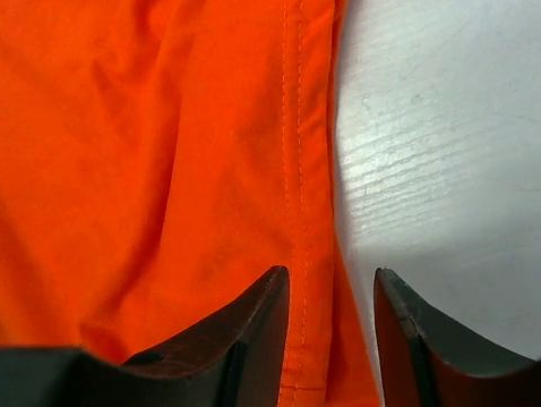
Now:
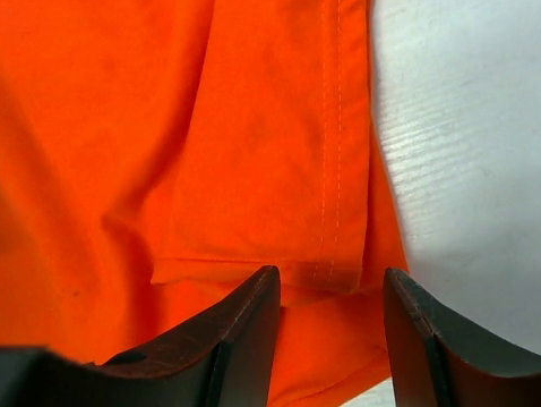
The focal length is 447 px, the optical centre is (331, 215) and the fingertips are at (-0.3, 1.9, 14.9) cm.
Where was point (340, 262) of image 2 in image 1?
[304, 377]
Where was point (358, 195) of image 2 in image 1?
[322, 313]
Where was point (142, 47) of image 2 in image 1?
[114, 154]
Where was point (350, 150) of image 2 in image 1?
[315, 269]
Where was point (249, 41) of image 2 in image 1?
[215, 157]
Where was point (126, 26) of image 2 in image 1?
[98, 133]
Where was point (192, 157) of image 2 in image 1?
[165, 267]
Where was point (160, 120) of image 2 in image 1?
[132, 231]
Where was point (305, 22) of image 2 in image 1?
[265, 146]
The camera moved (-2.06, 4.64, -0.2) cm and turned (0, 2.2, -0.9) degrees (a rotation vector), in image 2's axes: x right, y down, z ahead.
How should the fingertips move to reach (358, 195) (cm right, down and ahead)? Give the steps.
Same point in image 1: (322, 313)
Lens distortion: small
With the camera's turn undone = (322, 313) rotated by (0, -2.2, 0.9) degrees = (303, 313)
Parallax in y = 313 - 195 = 118 px
Pixels from centre = 313 - 215 = 98 px
Depth = (focal length × move down - pixels from centre × move ahead) / parallax = (447 × 4.64 - 98 × (-0.2)) / 118 = (2074.08 - (-19.6)) / 118 = 2093.68 / 118 = 17.7 cm
Right of the camera = (x - centre x) × depth / focal length = (358 - 331) × 17.7 / 447 = 1.1 cm
Down from the camera = (y - centre y) × depth / focal length = (195 - 215) × 17.7 / 447 = -0.8 cm
Offset = (right, down, depth) - fingertips = (1.1, -0.8, 17.7) - (-0.3, 1.9, 14.9) = (1.4, -2.7, 2.8) cm
Between the fingers? no
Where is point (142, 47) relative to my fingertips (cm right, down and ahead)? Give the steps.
Same point in image 1: (114, 154)
Lens distortion: small
With the camera's turn undone = (114, 154) rotated by (0, -2.2, 0.9) degrees = (93, 149)
Parallax in y = 149 - 47 = 102 px
Pixels from centre = 149 - 215 = -66 px
Depth = (focal length × move down - pixels from centre × move ahead) / parallax = (447 × 4.64 - (-66) × (-0.2)) / 102 = (2074.08 - 13.2) / 102 = 2060.88 / 102 = 20.2 cm
Right of the camera ≈ -8.7 cm
Down from the camera ≈ -7.7 cm
Offset = (right, down, depth) - fingertips = (-8.7, -7.7, 20.2) - (-0.3, 1.9, 14.9) = (-8.4, -9.6, 5.3) cm
Between the fingers? no
